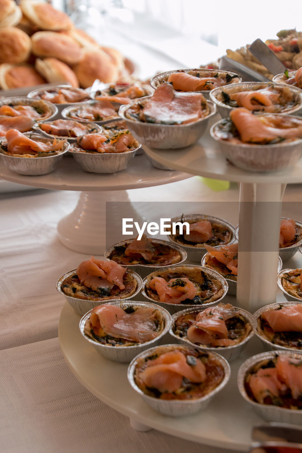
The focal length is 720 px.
I'm wondering how far the bread roll at column 56, row 46 is from the smoked salmon slice at column 125, row 322. Report lengths in millimetres. -> 733
the depth at the smoked salmon slice at column 125, row 322, in millimetres? -> 630
So how far away from us is the bread roll at column 56, row 46 in this picture, in millimetres? -> 1233
What is the maximum extent of the bread roll at column 56, row 46, in millimetres? -> 91
